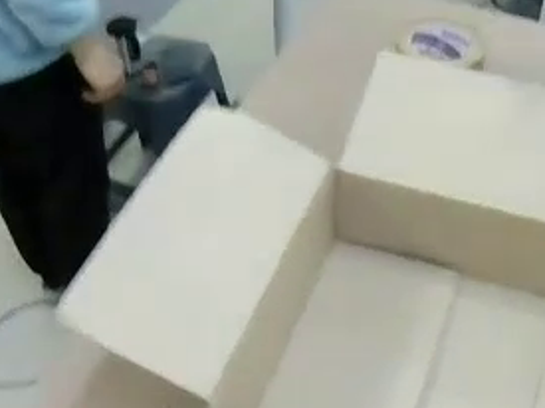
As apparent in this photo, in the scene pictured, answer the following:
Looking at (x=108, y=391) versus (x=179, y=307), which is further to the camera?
(x=108, y=391)

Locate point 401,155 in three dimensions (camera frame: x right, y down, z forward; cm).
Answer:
(11.2, -4.3, 62.0)

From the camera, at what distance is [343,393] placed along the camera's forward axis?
0.577 m

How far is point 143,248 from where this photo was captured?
0.520m

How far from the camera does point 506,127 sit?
0.626m

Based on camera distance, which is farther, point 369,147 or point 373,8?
point 373,8

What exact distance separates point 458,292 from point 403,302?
0.053 m

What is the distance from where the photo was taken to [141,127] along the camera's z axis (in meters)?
1.696

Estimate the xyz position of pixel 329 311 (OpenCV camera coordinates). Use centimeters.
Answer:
(5.0, 9.6, 63.2)

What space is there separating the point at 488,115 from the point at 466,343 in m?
0.208

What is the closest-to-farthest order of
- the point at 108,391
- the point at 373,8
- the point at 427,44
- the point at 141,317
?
1. the point at 141,317
2. the point at 108,391
3. the point at 427,44
4. the point at 373,8

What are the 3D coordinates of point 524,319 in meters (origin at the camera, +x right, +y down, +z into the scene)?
(0.226, 0.105, 0.615)

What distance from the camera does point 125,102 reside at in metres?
1.659

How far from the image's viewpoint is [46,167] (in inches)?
50.84

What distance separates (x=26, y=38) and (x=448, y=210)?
73.3 cm

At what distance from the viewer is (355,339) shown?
0.612m

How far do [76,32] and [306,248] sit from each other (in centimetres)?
60.6

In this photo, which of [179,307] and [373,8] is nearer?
[179,307]

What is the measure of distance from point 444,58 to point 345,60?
0.420 ft

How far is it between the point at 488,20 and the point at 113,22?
0.962m

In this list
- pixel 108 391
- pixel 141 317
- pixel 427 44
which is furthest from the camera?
pixel 427 44

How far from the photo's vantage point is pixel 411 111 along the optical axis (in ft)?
2.119

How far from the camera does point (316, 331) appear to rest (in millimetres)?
618
